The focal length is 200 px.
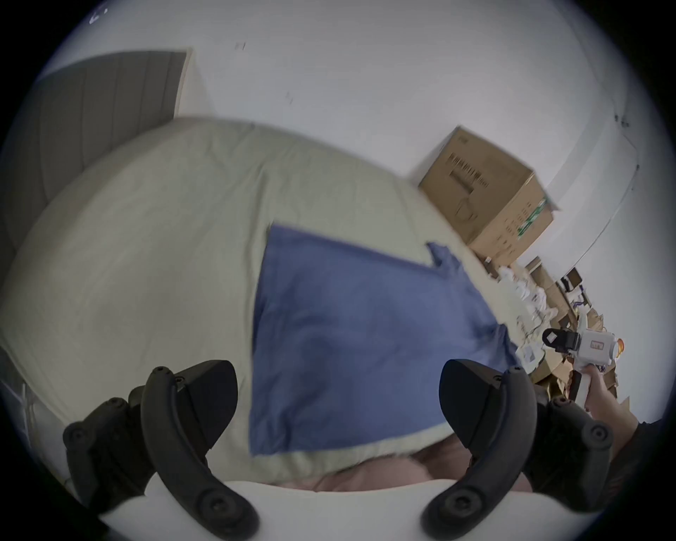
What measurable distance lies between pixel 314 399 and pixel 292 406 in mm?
27

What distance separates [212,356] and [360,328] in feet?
0.664

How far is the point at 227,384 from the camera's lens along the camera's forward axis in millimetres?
72

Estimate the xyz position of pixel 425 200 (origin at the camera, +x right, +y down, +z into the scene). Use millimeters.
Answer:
(477, -387, 983)

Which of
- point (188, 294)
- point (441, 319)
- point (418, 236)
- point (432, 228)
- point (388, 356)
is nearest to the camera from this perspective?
point (188, 294)

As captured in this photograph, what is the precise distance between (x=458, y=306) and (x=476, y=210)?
0.619m

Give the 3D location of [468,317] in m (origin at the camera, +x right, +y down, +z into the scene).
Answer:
(0.331, 0.118, 0.430)

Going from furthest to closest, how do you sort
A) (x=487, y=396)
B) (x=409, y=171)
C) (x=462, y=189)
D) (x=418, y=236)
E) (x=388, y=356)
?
(x=409, y=171) → (x=462, y=189) → (x=418, y=236) → (x=388, y=356) → (x=487, y=396)

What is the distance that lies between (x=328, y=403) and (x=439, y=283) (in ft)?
1.306

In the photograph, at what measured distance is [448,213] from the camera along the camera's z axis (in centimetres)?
93.8

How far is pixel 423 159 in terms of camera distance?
1050 millimetres

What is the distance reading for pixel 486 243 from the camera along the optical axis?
796mm

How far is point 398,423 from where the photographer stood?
0.211 meters

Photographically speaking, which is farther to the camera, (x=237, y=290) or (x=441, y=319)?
(x=441, y=319)

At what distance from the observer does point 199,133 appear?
19.67 inches

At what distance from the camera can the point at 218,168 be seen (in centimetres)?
39.7

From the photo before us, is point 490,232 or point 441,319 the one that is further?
point 490,232

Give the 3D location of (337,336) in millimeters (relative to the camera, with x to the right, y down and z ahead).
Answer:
(-1, 88, 263)

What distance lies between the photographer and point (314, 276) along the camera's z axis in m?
0.310

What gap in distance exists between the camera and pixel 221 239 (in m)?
0.282

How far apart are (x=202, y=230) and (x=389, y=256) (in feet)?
1.233

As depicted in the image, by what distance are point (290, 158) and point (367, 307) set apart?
1.807ft
